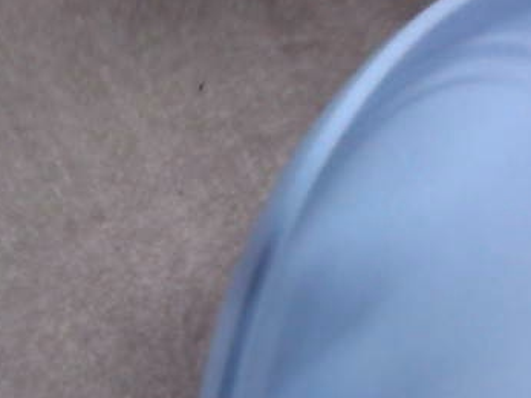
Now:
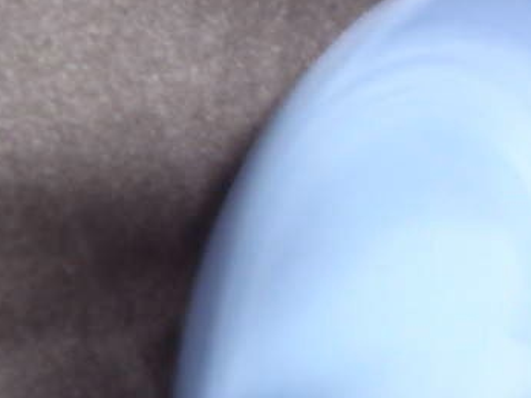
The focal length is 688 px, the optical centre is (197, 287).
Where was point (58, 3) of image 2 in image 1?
[36, 34]
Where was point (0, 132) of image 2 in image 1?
[6, 112]
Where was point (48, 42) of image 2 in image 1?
[31, 57]
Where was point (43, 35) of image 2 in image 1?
[28, 54]
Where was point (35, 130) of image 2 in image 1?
[27, 109]
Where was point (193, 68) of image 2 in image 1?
[128, 60]
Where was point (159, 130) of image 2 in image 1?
[108, 101]
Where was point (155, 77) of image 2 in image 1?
[102, 69]
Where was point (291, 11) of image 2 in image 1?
[198, 15]
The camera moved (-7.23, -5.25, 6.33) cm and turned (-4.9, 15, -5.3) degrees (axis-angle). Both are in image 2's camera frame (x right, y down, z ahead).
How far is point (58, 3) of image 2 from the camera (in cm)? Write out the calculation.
In image 1: (36, 34)
Lens distortion: small
With the camera's turn undone = (36, 34) rotated by (4.9, -15, 5.3) degrees = (-150, -91)
Shift in x = -150 - 58 = -208 px
Pixels from centre = -150 - 197 = -347 px
Depth = (focal length * move right - pixels from centre * move ahead) / shift = (688 * (-7.23) - (-347) * 6.33) / (-208) = (-4974.24 - (-2196.51)) / (-208) = -2777.73 / (-208) = 13.4 cm
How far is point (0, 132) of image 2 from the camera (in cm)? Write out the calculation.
In image 1: (6, 112)
Lens distortion: small
With the camera's turn undone = (6, 112) rotated by (4.9, -15, 5.3) degrees = (-194, -6)
Shift in x = -194 - 0 = -194 px
Pixels from centre = -194 - 197 = -391 px
Depth = (focal length * move right - pixels from centre * move ahead) / shift = (688 * (-7.23) - (-391) * 6.33) / (-194) = (-4974.24 - (-2475.03)) / (-194) = -2499.21 / (-194) = 12.9 cm
